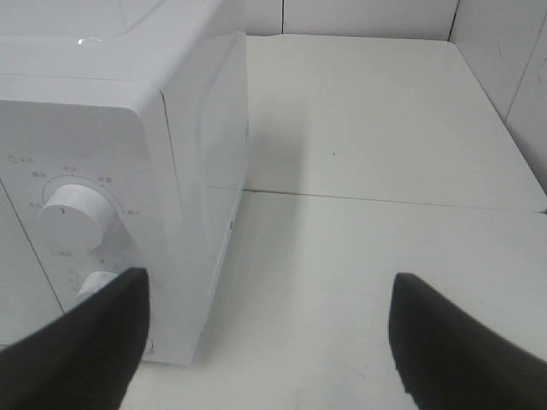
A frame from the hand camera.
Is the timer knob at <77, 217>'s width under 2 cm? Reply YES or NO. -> NO.
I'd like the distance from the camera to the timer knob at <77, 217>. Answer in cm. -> 23.6
